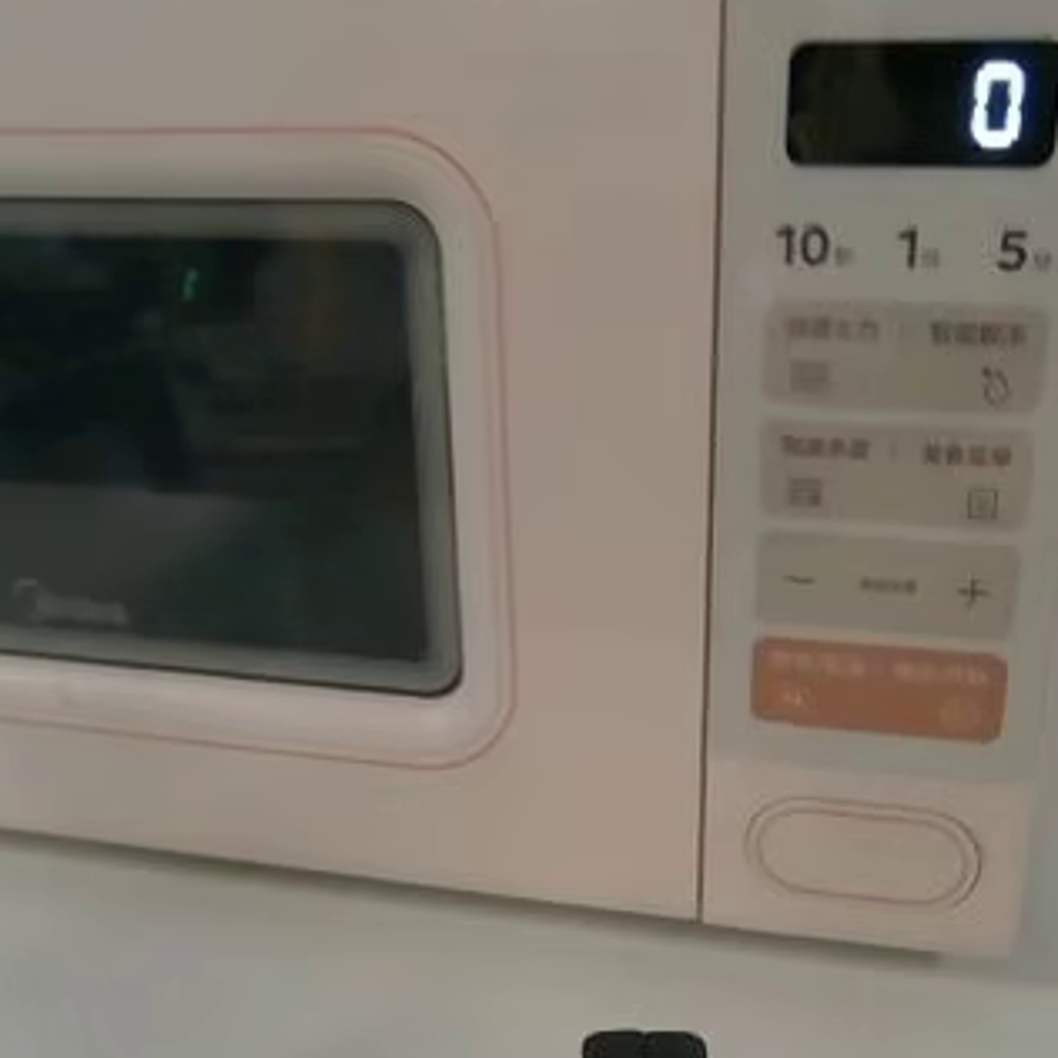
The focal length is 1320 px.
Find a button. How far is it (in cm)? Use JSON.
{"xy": [868, 852], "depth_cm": 32.8}
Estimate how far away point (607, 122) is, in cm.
27.2
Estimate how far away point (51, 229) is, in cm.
31.3
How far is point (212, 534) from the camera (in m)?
0.34
